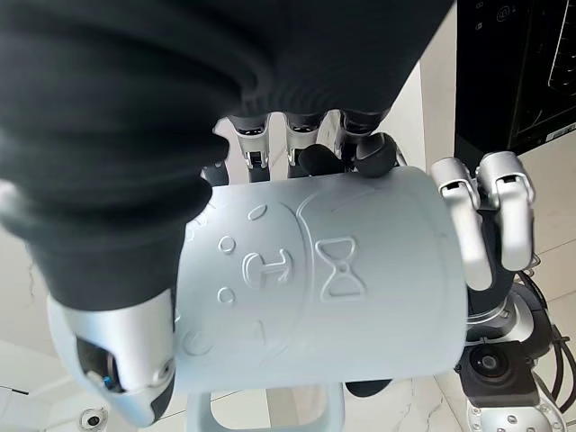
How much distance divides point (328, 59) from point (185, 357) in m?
0.10

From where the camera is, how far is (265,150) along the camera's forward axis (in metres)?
0.16

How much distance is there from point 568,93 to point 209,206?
58.6cm

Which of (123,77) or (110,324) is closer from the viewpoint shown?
(123,77)

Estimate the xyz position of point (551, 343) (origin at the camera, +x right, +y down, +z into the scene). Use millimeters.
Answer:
(223, 91, 226)

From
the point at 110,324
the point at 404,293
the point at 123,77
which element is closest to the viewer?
the point at 123,77

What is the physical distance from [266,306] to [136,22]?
0.09 metres

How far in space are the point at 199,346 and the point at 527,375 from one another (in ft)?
0.82

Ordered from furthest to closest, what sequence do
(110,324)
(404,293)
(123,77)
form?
(404,293) → (110,324) → (123,77)

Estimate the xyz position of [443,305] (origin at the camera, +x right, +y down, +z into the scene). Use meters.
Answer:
(0.059, 0.026, 0.100)

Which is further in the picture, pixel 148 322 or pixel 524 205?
pixel 524 205

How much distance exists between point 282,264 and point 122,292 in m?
0.05

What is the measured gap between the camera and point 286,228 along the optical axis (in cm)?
10.9

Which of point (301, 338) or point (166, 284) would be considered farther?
point (301, 338)

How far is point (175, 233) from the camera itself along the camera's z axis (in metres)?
0.07

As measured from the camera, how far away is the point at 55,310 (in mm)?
71

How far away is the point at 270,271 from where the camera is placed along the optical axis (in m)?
0.10

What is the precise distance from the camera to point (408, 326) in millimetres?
101

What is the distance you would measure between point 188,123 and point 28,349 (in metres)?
1.25

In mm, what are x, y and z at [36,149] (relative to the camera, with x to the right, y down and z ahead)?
(-40, -14, 48)

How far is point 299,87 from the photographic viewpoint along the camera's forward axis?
7.1cm

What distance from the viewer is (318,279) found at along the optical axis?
0.333 feet

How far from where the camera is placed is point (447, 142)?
397 mm
